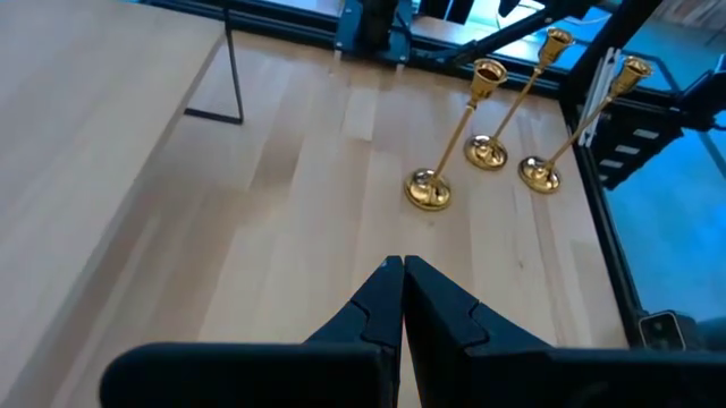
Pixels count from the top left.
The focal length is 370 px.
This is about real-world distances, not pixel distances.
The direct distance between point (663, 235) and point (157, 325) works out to 202.7 centimetres.
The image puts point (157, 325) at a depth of 34.7 centimetres.
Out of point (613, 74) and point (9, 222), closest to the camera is point (9, 222).
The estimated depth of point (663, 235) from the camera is 165.3 centimetres.
